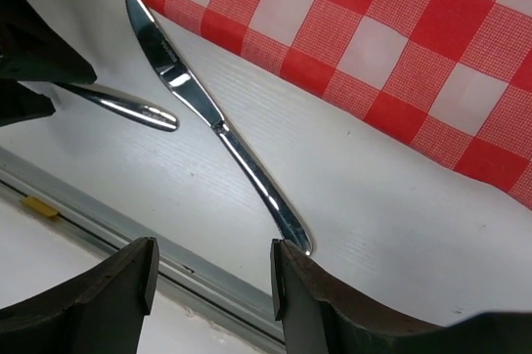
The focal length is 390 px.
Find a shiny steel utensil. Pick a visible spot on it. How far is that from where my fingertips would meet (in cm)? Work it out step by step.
Where the fingertips would meet: pixel (212, 247), depth ~ 14.9 cm
Shiny steel utensil: pixel (172, 70), depth ~ 26.8 cm
Forward = object depth - fingertip depth = 26.8 - 14.9 = 11.9 cm
Right of the fingertips ~ -3.3 cm
Down from the fingertips ~ -10.8 cm
Distance = sqrt(forward**2 + right**2 + down**2) = sqrt(11.9**2 + (-3.3)**2 + (-10.8)**2) = 16.4 cm
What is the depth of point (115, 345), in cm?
10.5
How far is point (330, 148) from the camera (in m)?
0.250
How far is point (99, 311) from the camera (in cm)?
9.2
